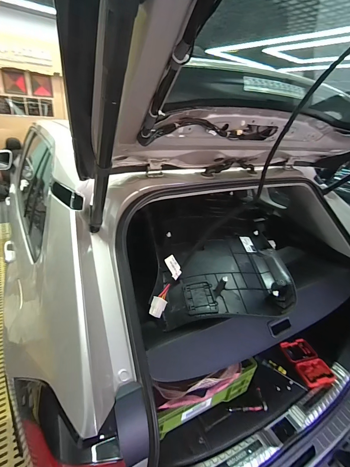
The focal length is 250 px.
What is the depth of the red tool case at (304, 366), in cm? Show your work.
Edges: (291, 341), (325, 387)
Actual size ≈ 28.9 cm
Size in the image = √((325 - 291)² + (387 - 341)²) = 57 px
Distance = focal length · actual size / size in the image = 250 · 28.9 / 57 = 126.8 cm
